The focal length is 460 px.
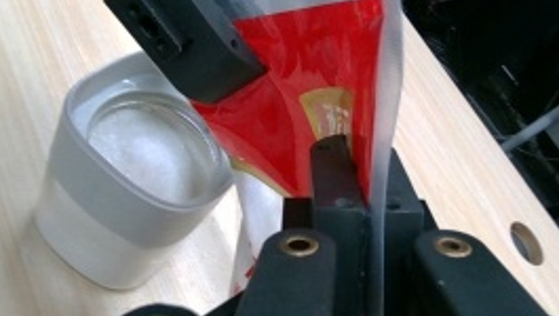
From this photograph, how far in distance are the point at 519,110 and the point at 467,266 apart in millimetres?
2094

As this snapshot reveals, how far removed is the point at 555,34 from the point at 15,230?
2037mm

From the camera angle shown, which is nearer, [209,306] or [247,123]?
[247,123]

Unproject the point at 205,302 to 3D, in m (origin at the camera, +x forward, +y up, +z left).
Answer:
(0.275, -0.085, 0.043)

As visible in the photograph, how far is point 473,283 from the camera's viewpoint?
0.198 ft

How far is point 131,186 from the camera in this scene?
176 millimetres

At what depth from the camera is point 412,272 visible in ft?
0.230

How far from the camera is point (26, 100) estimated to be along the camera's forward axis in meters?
0.287

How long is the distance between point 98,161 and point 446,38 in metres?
2.042

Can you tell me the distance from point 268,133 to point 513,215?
44.9cm

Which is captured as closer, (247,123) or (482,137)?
(247,123)

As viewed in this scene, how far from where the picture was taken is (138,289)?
0.856ft

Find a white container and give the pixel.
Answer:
(129,178)

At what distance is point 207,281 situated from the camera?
0.282 meters

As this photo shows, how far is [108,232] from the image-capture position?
0.665ft

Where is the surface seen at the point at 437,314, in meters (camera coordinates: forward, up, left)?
(0.060, -0.021, -0.021)

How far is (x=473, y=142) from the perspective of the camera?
0.530 meters

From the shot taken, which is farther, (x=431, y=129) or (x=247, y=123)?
(x=431, y=129)
